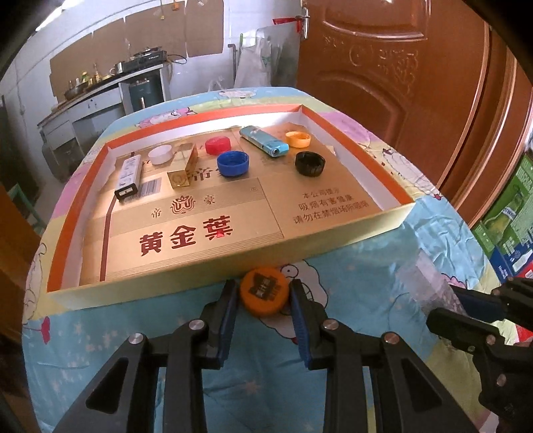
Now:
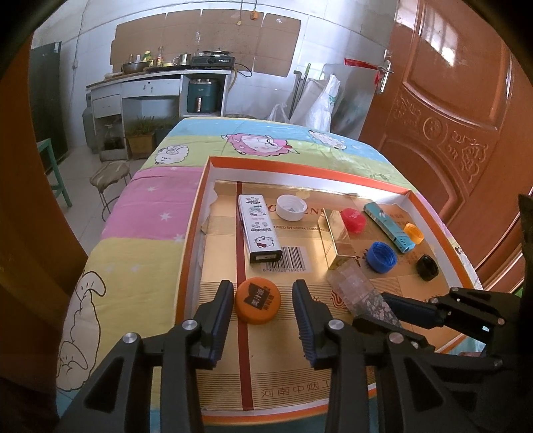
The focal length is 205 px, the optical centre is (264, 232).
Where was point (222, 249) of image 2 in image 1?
[106, 198]
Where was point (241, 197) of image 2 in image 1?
[125, 161]
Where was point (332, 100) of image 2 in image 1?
[267, 60]
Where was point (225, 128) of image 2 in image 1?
[141, 116]
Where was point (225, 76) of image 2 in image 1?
[159, 70]
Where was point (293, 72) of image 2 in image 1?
[227, 46]
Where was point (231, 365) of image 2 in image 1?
[96, 269]
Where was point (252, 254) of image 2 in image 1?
[116, 193]
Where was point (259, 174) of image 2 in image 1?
[143, 140]
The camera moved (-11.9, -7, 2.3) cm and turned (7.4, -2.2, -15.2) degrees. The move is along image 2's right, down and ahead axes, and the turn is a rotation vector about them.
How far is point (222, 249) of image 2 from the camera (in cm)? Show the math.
Match in image 1: (106, 198)
Lens distortion: too large to triangulate
Depth by eye ~ 16.0 cm
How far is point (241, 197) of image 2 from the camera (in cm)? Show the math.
Match in image 1: (125, 161)
Lens distortion: too large to triangulate
Depth by eye ~ 19.6 cm
